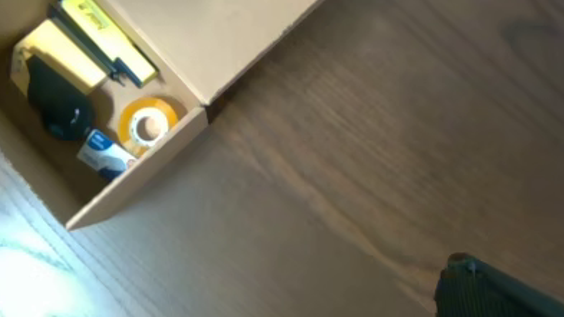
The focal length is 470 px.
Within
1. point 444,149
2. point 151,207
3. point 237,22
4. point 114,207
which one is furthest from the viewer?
point 444,149

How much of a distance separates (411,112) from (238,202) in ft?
0.598

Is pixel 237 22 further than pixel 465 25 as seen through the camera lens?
No

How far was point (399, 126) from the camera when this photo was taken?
45.6 cm

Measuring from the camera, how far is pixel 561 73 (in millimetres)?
479

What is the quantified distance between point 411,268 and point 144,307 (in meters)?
0.241

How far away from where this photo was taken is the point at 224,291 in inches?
16.71

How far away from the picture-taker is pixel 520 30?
1.567ft

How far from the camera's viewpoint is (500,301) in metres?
0.082

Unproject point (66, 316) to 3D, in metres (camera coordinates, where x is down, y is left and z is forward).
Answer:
(0.143, 0.193, 0.405)

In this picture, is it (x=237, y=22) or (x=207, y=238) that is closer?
(x=237, y=22)

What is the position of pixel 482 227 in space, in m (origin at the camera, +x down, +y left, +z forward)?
(0.061, -0.178, 0.459)

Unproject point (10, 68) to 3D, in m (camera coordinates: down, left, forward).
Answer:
(-0.085, 0.256, 0.402)

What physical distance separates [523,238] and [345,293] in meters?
0.168

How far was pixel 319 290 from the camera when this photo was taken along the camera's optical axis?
435 mm

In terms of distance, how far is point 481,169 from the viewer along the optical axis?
0.463 metres

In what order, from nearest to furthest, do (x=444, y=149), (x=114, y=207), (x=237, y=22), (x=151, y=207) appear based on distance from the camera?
(x=237, y=22) → (x=114, y=207) → (x=151, y=207) → (x=444, y=149)

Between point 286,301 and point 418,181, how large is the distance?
163 mm

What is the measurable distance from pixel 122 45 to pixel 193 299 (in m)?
0.235

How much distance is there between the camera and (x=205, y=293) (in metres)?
0.422

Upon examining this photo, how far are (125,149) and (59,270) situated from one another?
125mm

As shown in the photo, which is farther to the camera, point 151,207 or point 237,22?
point 151,207

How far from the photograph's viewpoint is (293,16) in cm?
34.0
